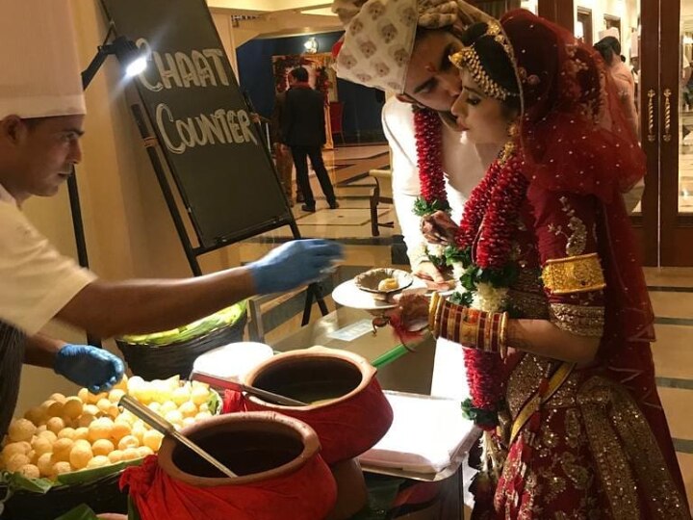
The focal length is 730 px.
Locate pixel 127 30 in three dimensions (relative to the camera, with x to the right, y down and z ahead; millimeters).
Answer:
(-849, -890, 2834)

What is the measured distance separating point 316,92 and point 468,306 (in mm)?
7355

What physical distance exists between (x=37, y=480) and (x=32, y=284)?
0.35m

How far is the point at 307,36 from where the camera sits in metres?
12.5

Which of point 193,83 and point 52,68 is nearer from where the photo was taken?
point 52,68

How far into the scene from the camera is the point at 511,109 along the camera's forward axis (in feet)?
4.47

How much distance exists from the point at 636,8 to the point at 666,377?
281 cm

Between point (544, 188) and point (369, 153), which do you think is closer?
point (544, 188)

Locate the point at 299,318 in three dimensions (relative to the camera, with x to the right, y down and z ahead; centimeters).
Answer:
(-24, 30, 381)

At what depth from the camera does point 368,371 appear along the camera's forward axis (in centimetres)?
121

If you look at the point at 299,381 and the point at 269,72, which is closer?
the point at 299,381

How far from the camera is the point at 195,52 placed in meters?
3.14

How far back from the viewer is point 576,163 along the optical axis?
127cm

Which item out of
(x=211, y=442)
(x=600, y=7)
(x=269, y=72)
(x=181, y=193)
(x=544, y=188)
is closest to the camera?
(x=211, y=442)

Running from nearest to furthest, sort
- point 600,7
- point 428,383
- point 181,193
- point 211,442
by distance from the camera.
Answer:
point 211,442 < point 428,383 < point 181,193 < point 600,7

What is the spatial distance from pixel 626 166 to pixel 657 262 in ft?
14.7

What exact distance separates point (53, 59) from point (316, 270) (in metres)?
0.57

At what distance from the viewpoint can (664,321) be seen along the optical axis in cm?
433

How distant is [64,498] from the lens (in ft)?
3.80

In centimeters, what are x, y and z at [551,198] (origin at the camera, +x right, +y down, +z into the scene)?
(36, -11, 129)

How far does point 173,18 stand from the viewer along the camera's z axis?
10.1 feet

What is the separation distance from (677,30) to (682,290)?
1.77 m

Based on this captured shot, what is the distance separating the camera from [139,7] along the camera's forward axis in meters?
2.92
